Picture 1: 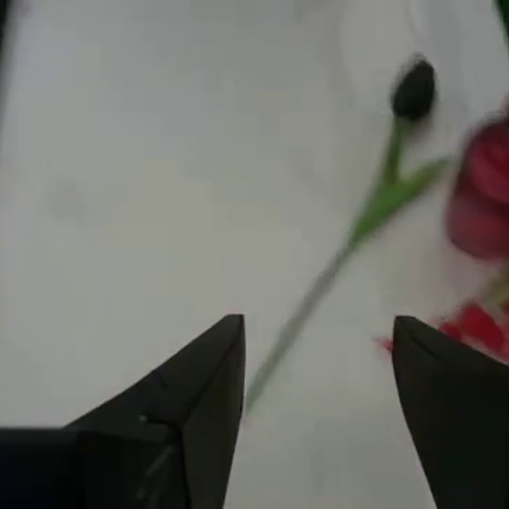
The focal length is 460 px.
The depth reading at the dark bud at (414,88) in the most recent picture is 0.341 metres.
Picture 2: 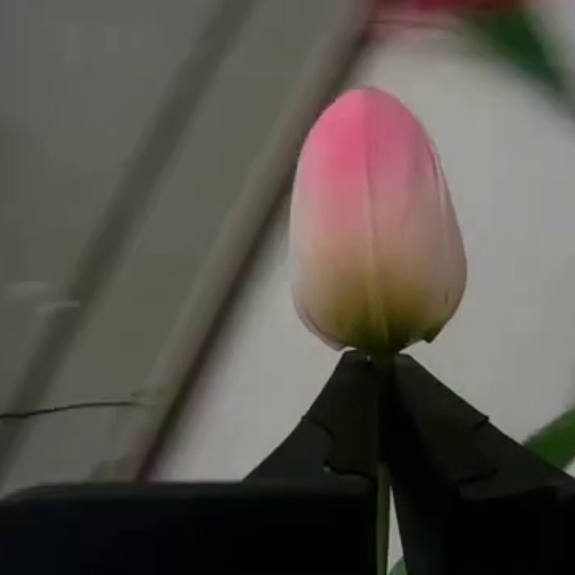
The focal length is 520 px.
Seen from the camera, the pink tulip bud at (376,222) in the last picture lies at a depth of 0.098 metres.
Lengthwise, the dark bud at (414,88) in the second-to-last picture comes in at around 0.046 metres.
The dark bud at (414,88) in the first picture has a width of 0.031 metres.
